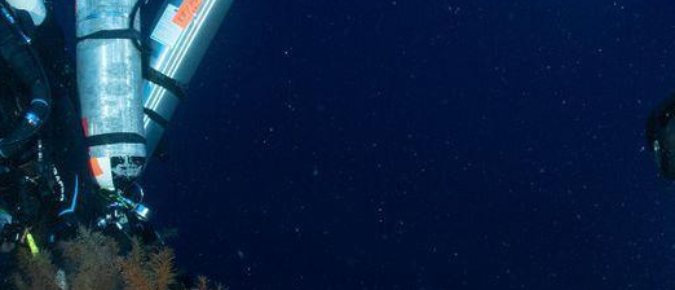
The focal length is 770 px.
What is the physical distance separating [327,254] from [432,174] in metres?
1.96

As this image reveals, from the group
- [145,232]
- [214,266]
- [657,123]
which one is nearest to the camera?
[657,123]

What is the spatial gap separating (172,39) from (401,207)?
5635mm

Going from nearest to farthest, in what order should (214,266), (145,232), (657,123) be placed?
1. (657,123)
2. (145,232)
3. (214,266)

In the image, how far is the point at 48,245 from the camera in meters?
6.78

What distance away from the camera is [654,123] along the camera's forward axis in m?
3.51

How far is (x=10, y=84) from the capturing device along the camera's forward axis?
20.1 feet

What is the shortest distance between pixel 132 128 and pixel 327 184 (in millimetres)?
5605

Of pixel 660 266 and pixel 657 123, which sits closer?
pixel 657 123

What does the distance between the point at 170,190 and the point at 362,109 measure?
2952 millimetres

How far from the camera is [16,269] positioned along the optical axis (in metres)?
6.89

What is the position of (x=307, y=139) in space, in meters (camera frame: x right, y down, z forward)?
(-0.38, -0.10, 12.07)

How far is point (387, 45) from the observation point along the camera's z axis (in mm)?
12252

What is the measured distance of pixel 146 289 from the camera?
543cm

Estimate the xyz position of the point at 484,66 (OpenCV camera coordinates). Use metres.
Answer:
(2.40, -1.27, 12.36)

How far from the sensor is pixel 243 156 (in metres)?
12.0

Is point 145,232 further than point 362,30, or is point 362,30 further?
point 362,30

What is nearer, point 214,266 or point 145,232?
point 145,232

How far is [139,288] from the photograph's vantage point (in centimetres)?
545

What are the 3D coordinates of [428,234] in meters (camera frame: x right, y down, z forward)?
(1.46, 1.40, 12.12)

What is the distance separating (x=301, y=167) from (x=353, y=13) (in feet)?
8.23

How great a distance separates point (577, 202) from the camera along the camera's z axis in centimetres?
1247

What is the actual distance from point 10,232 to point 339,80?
21.6 feet
